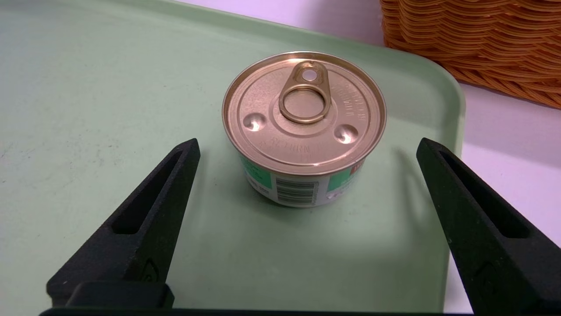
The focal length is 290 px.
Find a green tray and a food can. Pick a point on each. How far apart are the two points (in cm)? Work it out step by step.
Green tray: pixel (119, 68), depth ≈ 19.1 cm
Food can: pixel (304, 105), depth ≈ 12.0 cm
Gap across the image ≈ 12.6 cm
Depth gap = 19.1 - 12.0 = 7.1 cm
Straight-line distance = sqrt(gap across the image^2 + depth gap^2) = sqrt(12.6^2 + 7.1^2) = 14.5 cm
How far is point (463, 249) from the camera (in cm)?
8.5
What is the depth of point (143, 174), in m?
0.15
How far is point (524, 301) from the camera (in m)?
0.06
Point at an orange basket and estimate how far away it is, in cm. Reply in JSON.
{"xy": [491, 38], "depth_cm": 13.7}
